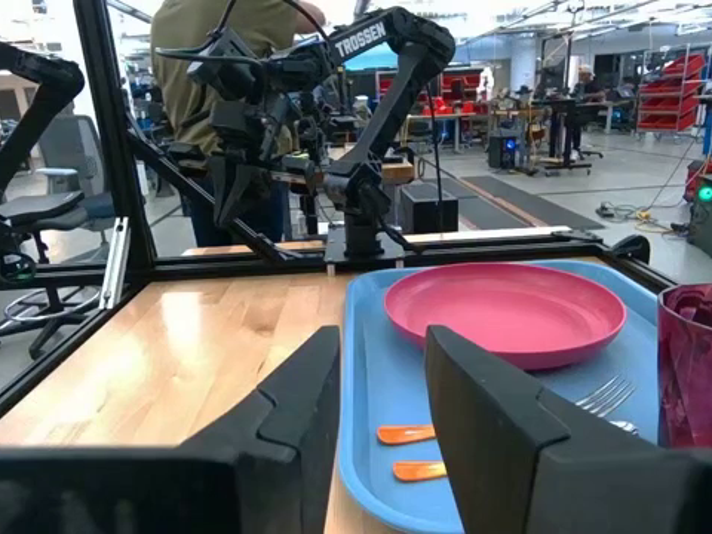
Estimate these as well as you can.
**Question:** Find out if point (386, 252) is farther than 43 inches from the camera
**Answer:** No

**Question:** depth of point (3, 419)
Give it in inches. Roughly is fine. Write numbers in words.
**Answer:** Sixteen inches

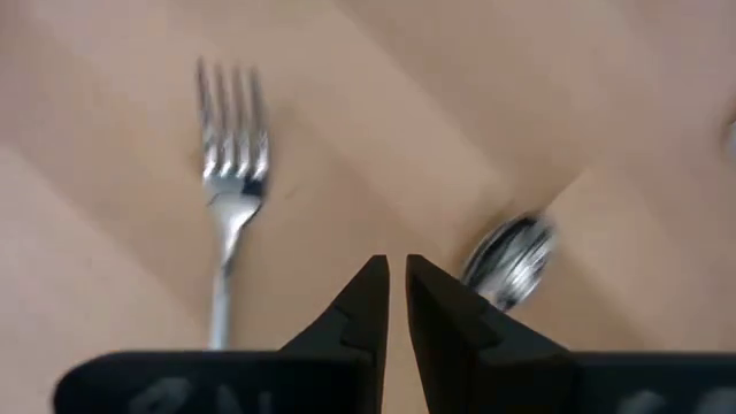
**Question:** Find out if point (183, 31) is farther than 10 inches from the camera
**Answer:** No

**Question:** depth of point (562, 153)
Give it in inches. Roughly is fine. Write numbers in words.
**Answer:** Six inches

